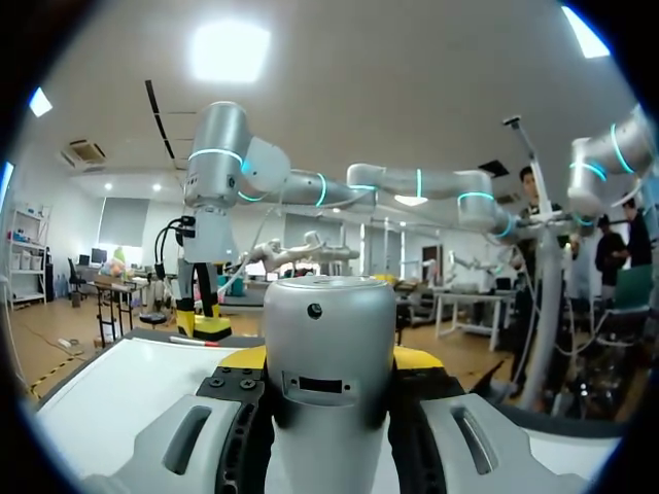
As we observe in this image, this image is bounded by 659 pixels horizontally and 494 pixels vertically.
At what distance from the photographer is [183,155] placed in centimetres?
252.6

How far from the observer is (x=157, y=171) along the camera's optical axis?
269.3 centimetres

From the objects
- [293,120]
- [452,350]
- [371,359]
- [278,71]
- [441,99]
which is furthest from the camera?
[452,350]

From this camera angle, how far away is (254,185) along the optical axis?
0.381m

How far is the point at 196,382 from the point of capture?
0.880 feet

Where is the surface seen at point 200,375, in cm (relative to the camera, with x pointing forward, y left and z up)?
(29.7, 24.5, -22.0)

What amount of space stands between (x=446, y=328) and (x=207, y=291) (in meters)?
3.977

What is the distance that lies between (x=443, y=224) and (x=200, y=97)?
539.8 cm

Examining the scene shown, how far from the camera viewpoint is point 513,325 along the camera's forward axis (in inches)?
101.82

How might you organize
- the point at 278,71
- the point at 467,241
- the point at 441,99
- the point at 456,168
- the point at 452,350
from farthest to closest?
the point at 467,241 → the point at 456,168 → the point at 452,350 → the point at 441,99 → the point at 278,71

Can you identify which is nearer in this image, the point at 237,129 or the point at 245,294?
the point at 237,129

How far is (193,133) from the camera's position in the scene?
2.045 m

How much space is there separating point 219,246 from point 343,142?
2.710 metres

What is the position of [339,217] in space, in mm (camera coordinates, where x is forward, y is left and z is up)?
(5115, -109, 874)

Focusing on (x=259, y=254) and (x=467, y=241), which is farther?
(x=467, y=241)

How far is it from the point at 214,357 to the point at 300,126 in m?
2.541

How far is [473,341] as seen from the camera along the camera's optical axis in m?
2.606

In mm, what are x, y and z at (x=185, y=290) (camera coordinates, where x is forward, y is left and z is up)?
(279, 231, -56)

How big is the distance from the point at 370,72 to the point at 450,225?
446.4cm

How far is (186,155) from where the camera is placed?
8.385 ft

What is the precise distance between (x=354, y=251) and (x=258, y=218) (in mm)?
3401

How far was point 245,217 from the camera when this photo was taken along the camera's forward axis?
4633 millimetres

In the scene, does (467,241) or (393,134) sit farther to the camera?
(467,241)
